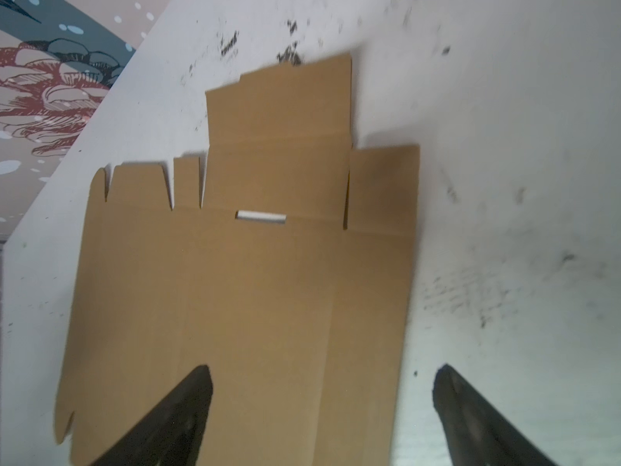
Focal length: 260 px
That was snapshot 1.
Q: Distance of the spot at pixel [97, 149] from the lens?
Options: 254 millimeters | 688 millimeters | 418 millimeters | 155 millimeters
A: 418 millimeters
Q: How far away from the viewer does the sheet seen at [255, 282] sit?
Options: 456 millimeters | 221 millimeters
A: 221 millimeters
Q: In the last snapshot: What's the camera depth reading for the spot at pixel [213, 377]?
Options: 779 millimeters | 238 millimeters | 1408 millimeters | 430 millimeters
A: 238 millimeters
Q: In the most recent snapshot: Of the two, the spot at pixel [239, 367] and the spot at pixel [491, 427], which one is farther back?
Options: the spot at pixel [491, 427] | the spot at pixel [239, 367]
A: the spot at pixel [239, 367]
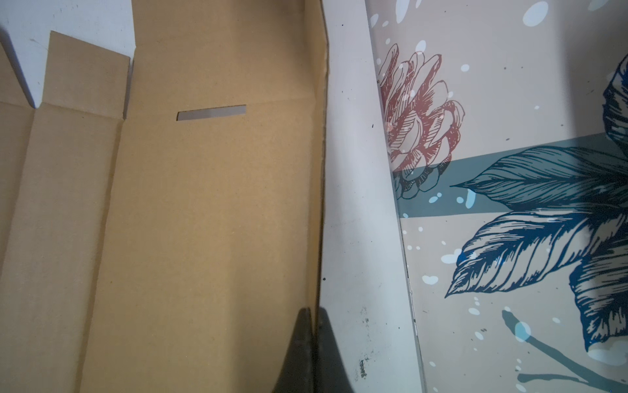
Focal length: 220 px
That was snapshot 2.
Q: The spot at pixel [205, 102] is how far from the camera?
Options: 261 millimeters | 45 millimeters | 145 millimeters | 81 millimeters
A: 145 millimeters
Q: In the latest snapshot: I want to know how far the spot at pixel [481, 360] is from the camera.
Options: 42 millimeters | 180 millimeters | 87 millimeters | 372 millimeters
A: 372 millimeters
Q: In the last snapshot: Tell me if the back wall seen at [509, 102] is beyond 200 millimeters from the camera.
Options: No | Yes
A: Yes
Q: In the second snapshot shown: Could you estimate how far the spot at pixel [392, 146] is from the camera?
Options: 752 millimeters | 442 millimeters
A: 442 millimeters
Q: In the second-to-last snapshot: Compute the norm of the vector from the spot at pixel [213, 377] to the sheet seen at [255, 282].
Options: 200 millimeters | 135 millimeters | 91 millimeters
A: 91 millimeters
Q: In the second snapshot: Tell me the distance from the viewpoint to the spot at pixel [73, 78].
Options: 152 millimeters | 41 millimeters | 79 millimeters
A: 152 millimeters
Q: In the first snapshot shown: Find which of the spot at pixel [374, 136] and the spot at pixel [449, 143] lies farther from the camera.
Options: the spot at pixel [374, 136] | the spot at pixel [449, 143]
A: the spot at pixel [374, 136]
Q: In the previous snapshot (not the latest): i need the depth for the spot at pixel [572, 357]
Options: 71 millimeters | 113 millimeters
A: 113 millimeters
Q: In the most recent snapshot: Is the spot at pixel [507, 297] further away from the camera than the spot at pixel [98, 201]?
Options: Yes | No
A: Yes
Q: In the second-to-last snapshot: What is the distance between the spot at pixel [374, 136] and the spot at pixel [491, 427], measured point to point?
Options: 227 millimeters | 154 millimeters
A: 154 millimeters
